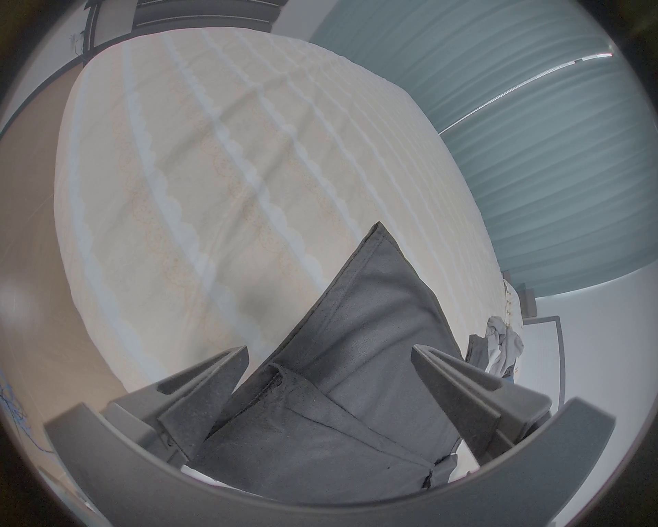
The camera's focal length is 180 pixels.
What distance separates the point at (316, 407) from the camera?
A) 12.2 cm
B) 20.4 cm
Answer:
A)
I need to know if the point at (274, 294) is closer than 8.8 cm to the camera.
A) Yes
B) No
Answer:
B)
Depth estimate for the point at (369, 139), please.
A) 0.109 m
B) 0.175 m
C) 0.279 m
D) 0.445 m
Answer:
C)
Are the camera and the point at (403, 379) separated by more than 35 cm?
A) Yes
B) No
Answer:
B)
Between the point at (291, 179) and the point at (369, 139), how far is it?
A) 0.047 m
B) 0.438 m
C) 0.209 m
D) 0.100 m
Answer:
C)
